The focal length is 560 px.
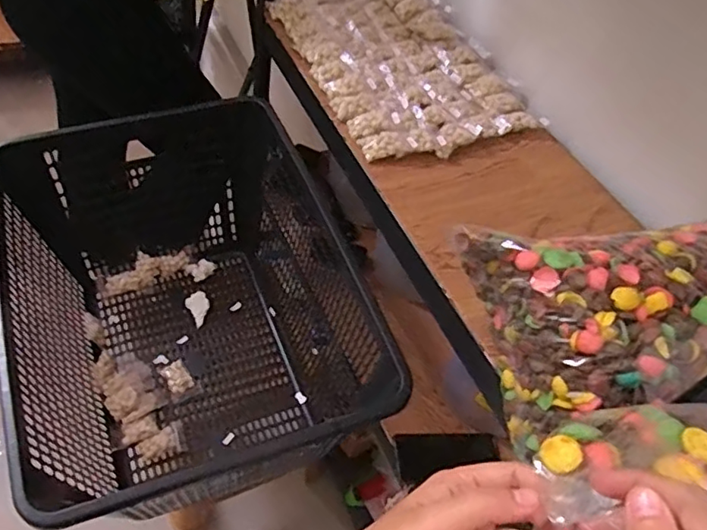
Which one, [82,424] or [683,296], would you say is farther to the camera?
[82,424]

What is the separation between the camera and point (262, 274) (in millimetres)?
1059

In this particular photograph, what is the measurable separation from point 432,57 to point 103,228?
0.631 metres

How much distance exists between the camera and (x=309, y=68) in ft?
2.886

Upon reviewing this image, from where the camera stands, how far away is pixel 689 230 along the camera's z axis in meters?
0.560

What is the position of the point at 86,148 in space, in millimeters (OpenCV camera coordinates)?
(-421, -183, 855)

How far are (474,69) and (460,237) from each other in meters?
0.508

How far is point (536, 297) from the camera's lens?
0.481 meters

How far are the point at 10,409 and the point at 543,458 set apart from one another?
0.527 metres

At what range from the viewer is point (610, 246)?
20.00 inches

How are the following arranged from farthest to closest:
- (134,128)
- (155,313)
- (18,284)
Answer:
(155,313) > (134,128) > (18,284)

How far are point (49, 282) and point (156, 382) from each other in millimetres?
231

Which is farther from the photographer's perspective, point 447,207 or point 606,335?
point 447,207

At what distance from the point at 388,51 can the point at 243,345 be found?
551 millimetres

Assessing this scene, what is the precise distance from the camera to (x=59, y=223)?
0.908m

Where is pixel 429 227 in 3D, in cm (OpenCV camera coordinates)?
(9.1, -4.5, 71.6)

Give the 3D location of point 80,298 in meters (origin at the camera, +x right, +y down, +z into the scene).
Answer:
(-0.477, 0.058, 0.937)

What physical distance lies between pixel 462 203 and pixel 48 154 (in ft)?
1.993

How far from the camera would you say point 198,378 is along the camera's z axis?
3.015 feet

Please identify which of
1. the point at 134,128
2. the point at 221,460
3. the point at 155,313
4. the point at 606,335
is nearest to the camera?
the point at 606,335

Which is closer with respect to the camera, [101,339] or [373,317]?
[373,317]

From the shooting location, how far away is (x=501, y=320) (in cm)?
52.9

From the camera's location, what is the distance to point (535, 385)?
1.612 ft
